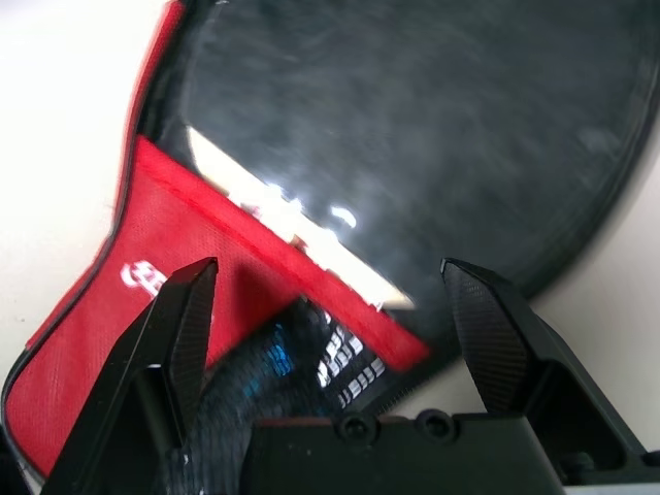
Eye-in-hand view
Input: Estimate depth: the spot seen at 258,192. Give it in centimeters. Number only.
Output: 16.4
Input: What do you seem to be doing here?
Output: I seem to be reaching toward a red and black fabric item, perhaps to grasp it.
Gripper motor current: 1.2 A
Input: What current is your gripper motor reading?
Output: My gripper motor current reads 1.2 A.
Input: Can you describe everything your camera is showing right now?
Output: A red and black fabric item, which looks like a pouch or bag, lies on a pale surface. It has a red panel with a small white logo, a pale shiny strip along a red band, and a large dark, glossy rounded section. My two black gripper fingers are open at the bottom of the view, near some black material with white markings.
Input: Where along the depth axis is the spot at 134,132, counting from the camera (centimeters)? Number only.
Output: 16.6
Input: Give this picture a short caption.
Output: Open gripper over a red and black fabric item
